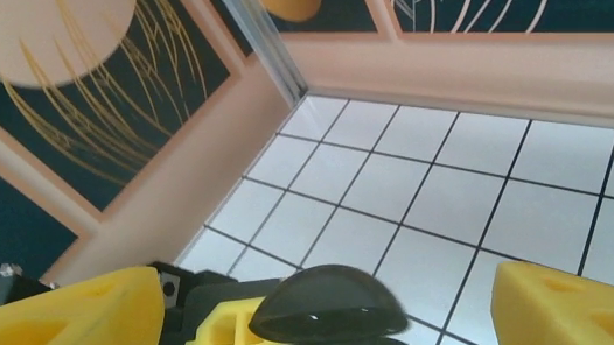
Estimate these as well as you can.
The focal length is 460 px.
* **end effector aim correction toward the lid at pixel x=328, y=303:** right 0.1 centimeters / down 3.0 centimeters
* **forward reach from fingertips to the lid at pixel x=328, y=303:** 2.3 centimeters
